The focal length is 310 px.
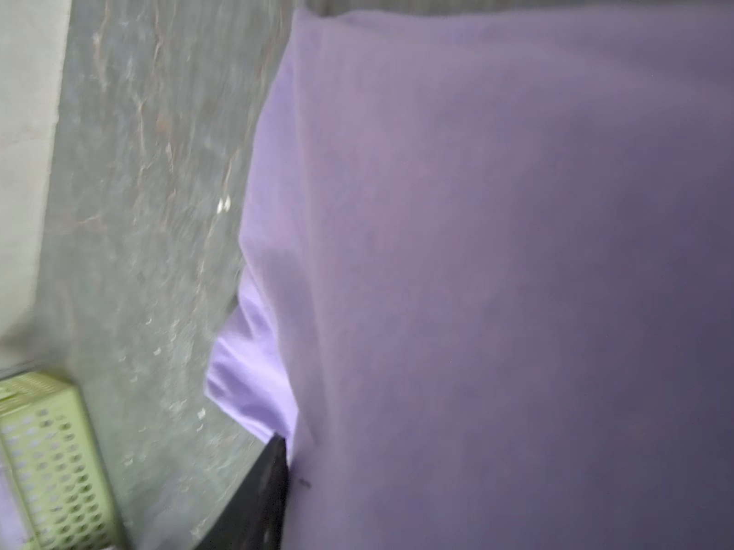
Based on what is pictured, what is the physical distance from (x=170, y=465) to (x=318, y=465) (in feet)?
1.035

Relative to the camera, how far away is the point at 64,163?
0.276m

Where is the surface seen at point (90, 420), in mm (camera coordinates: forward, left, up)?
(399, 382, -188)

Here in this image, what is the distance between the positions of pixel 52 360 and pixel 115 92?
0.435m

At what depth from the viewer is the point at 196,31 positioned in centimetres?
16.8

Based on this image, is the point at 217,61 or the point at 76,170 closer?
the point at 217,61

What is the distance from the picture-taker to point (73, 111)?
0.250m

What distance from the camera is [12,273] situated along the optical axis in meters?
0.391

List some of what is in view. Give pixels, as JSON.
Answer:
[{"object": "t-shirt", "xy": [520, 266]}]

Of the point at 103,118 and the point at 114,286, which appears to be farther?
the point at 114,286

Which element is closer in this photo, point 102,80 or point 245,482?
point 245,482

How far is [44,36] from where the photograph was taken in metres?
0.246

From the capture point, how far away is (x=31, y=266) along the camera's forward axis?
1.311 feet

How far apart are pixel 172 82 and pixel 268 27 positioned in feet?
0.276

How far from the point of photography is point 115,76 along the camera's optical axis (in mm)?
213

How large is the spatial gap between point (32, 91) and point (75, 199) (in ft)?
0.318

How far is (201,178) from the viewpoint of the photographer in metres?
0.191

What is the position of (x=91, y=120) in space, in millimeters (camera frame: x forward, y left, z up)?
(239, 228, 120)
